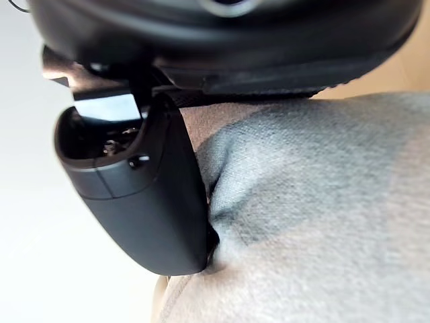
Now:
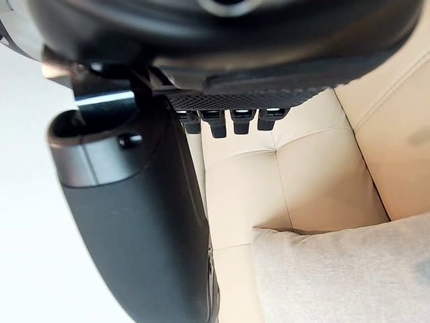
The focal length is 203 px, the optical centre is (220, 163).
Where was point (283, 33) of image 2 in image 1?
on the gripper
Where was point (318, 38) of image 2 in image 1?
on the gripper
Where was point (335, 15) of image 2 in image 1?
on the gripper
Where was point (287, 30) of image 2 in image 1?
on the gripper
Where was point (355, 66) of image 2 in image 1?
on the gripper
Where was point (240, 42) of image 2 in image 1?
on the gripper
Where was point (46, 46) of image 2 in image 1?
on the gripper
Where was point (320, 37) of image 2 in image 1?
on the gripper
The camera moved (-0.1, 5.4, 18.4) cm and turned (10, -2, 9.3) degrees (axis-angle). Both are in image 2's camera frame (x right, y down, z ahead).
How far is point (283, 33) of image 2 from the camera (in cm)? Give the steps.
Match in image 1: it moves with the camera, so can't triangulate
Estimated depth ≈ 4.5 cm
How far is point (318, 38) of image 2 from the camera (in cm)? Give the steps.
Match in image 1: it moves with the camera, so can't triangulate
Estimated depth ≈ 4.5 cm
